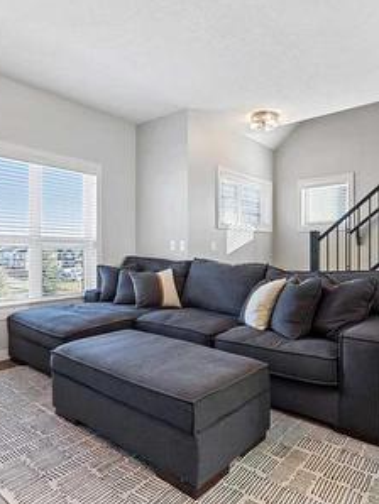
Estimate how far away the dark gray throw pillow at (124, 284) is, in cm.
359.9
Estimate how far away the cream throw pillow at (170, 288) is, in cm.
350.0
